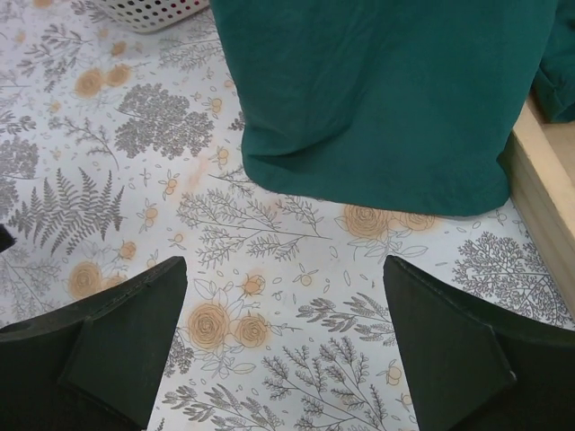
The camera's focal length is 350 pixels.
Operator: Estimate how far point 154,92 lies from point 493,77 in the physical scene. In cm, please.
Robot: Approx. 33.2 centimetres
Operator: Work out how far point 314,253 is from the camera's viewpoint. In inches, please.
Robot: Approx. 12.0 inches
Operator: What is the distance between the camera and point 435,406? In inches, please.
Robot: Approx. 3.8 inches
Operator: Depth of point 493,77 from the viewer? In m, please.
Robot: Approx. 0.244 metres
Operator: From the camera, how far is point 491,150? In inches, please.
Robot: Approx. 9.6 inches
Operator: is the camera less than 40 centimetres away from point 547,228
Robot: Yep
